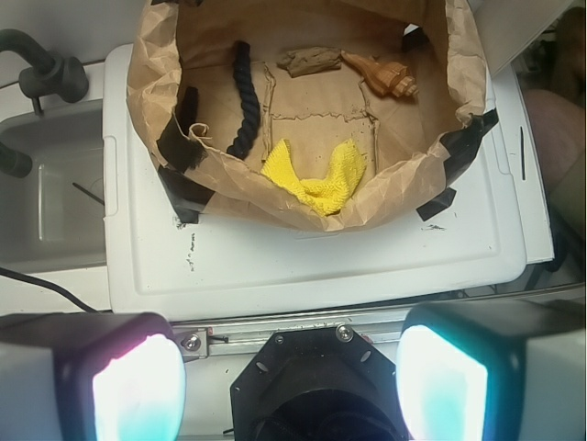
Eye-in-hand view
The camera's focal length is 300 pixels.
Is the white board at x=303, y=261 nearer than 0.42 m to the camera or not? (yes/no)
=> Yes.
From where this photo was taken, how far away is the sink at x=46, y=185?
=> Approx. 356 mm.
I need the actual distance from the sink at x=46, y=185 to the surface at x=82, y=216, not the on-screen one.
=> Approx. 65 mm.
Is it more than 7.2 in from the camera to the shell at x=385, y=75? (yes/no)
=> Yes.
